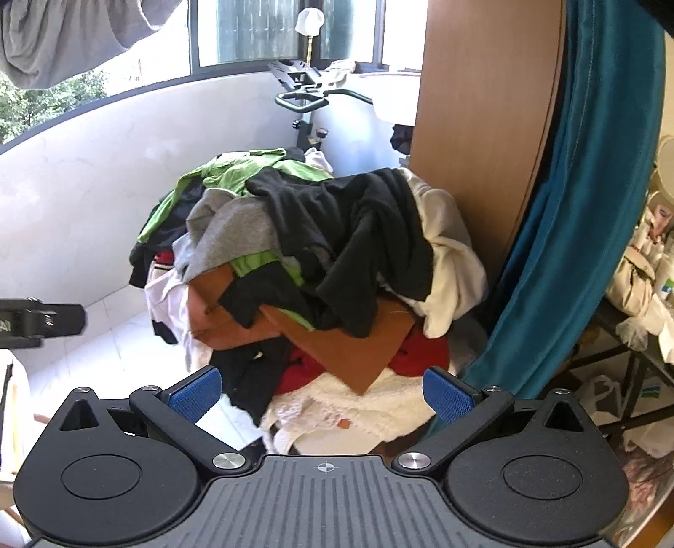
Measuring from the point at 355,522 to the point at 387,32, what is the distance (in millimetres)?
1799

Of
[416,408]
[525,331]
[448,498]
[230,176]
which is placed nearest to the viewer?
[448,498]

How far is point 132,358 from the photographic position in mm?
1225

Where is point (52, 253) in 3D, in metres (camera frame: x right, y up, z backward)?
(-1.358, 0.199, -1.145)

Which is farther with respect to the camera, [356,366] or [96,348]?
[96,348]

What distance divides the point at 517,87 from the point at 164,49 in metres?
1.597

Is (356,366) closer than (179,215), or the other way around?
(356,366)

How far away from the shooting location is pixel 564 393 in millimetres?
72

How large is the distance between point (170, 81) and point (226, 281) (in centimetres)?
134.3

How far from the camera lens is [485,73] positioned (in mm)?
454

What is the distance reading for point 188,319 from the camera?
0.614m

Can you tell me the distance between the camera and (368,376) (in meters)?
0.564

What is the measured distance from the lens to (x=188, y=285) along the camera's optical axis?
617 millimetres

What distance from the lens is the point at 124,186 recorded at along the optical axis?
49.74 inches

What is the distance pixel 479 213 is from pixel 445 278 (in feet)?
0.775

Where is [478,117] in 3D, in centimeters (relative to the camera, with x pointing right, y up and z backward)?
(32.7, 36.7, -52.5)

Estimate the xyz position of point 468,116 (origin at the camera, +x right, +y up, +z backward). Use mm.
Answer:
(311, 377, -542)

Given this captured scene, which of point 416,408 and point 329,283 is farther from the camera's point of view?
point 416,408

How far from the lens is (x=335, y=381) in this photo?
0.568 meters

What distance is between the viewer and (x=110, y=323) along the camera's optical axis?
1.360 meters

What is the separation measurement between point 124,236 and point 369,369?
4.834 ft

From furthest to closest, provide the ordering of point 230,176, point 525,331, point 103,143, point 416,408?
1. point 103,143
2. point 230,176
3. point 416,408
4. point 525,331

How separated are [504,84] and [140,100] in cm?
143.9
